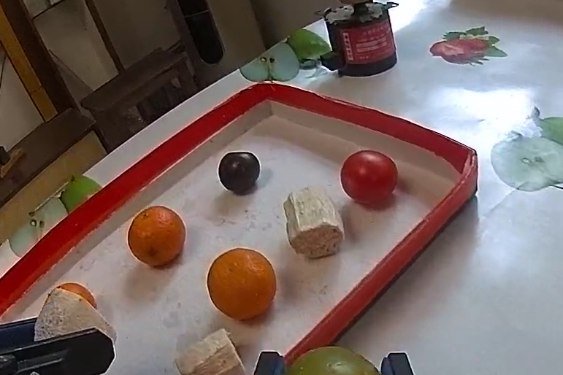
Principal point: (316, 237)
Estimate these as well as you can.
Express the location of the tan chunk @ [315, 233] relative to the camera as a 3D vector in cm, with the axes being x right, y down, z forward.
Answer: (-0.7, -0.9, 22.8)
